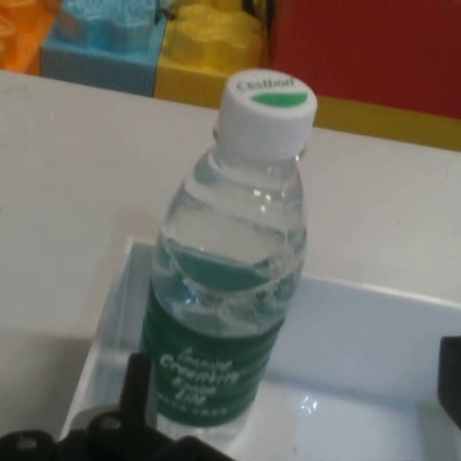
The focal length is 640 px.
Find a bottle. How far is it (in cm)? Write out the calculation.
Pixel: (231, 244)
Endpoints: (159, 234), (298, 276)
Size in pixels = √((298 - 159)² + (276 - 234)²) = 145 px
Physical size ≈ 5.7 cm
Distance from the camera = focal length × physical size / size in pixels = 640 × 5.7 / 145 = 25.2 cm
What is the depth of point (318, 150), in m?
0.56
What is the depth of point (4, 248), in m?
0.41
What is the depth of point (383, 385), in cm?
35.6
